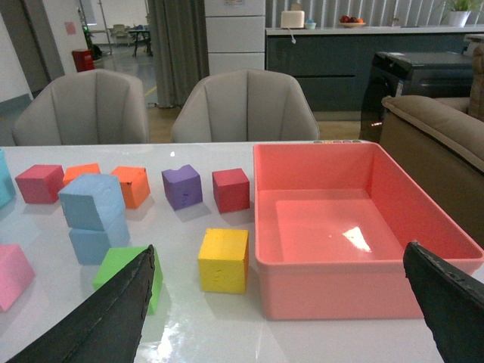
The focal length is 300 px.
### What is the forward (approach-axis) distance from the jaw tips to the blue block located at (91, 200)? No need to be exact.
Roughly 26 centimeters ahead of the tips.

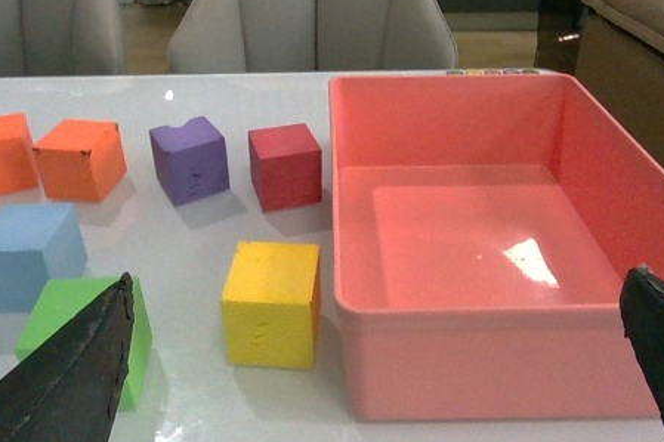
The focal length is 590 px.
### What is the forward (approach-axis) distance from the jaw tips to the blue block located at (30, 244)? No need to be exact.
Roughly 27 centimeters ahead of the tips.

